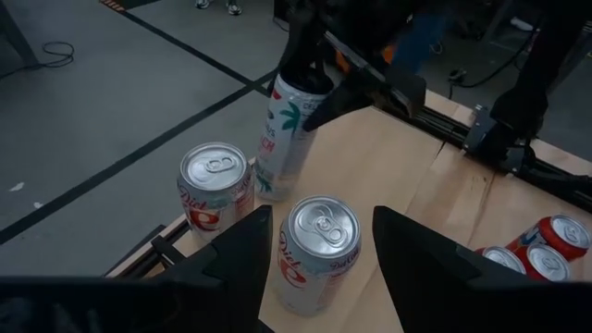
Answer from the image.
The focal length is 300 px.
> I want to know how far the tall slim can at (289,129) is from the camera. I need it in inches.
around 11.3 inches
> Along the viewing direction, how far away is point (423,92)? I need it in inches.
around 9.4 inches
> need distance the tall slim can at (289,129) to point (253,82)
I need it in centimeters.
around 207.6 centimeters
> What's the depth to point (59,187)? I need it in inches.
around 57.8 inches
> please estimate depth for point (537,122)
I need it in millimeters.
around 600 millimeters
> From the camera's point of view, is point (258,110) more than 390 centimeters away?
no
